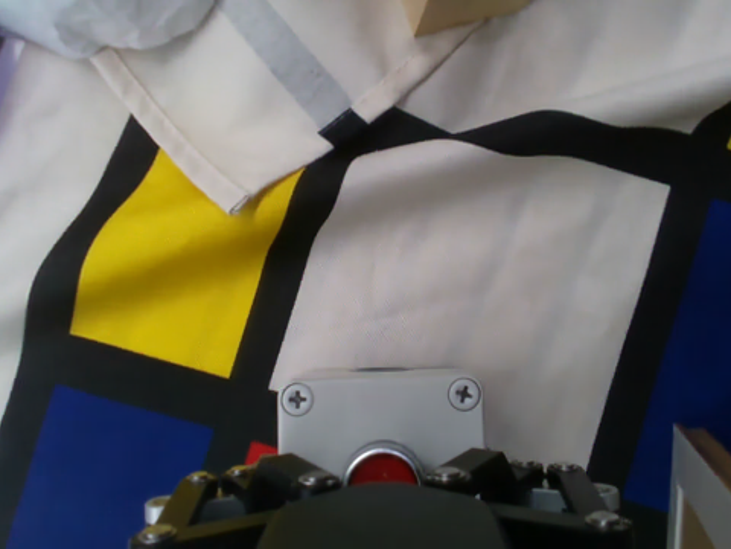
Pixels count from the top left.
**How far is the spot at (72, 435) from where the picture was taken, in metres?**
~0.357 metres

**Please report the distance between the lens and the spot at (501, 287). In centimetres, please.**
~34.9 centimetres

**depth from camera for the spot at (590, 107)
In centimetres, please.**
~32.5 centimetres

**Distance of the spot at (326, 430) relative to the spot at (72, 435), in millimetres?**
~180 millimetres

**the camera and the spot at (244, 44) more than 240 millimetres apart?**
yes

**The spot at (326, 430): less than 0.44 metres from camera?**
yes

